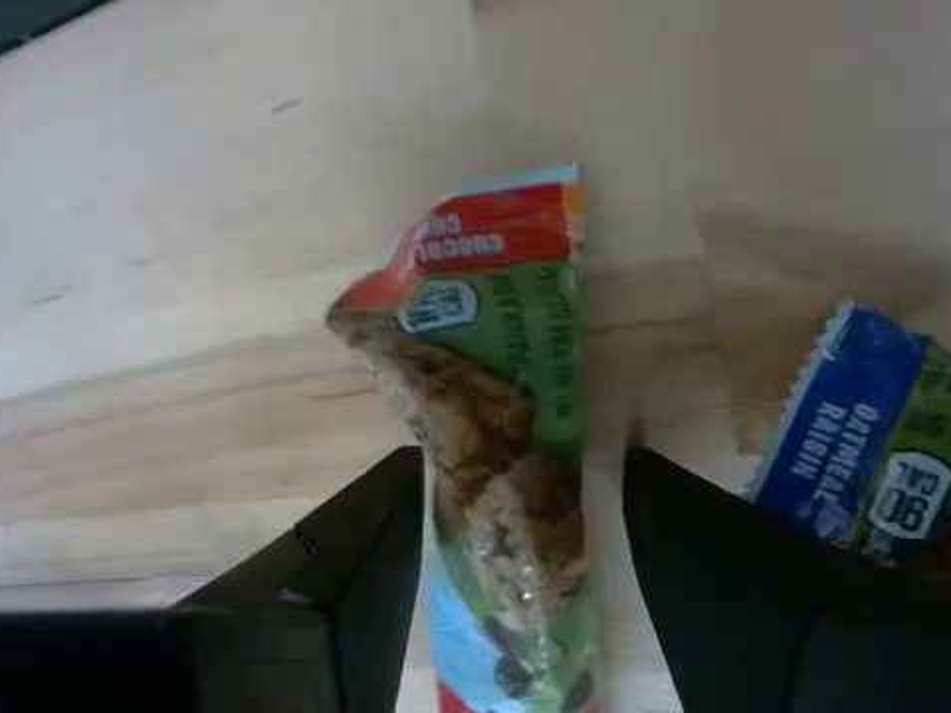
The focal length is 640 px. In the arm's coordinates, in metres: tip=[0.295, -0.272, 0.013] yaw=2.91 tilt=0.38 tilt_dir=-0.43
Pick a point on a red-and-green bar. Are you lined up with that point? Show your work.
Red-and-green bar: at (502, 418)
Where the gripper would land: (527, 475)
Gap right in the image ≈ 0.000 m
Gap up in the image ≈ 0.014 m
Image right, in the arm's axes = (cos(yaw), sin(yaw)) = (cos(2.91), sin(2.91)) = (-0.973, 0.230)
Image up, in the arm's axes = (-sin(yaw), cos(yaw)) = (-0.230, -0.973)
Move = gap right × image right + gap up × image up = 0.000 × (-0.973, 0.230) + 0.014 × (-0.230, -0.973) = (-0.003, -0.014) m
Goal = tip + move = (0.295, -0.272) + (-0.003, -0.014) = (0.292, -0.286) m
Length of the move = √((-0.003)² + (-0.014)²) = 0.014 m
Lined up (within 0.02 m)? 0.014 < 0.02, so yes
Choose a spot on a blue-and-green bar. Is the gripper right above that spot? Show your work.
Blue-and-green bar: at (898, 466)
Where the gripper would land: (527, 475)
Gap right in the image ≈ 0.051 m
Gap up in the image ≈ 0.013 m
Image right, in the arm's axes = (cos(yaw), sin(yaw)) = (cos(2.91), sin(2.91)) = (-0.973, 0.230)
Image up, in the arm's axes = (-sin(yaw), cos(yaw)) = (-0.230, -0.973)
Move = gap right × image right + gap up × image up = 0.051 × (-0.973, 0.230) + 0.013 × (-0.230, -0.973) = (-0.053, -0.001) m
Goal = tip + move = (0.295, -0.272) + (-0.053, -0.001) = (0.242, -0.273) m
Length of the move = √((-0.053)² + (-0.001)²) = 0.053 m
Lined up (within 0.02 m)? 0.053 ≥ 0.02, so no
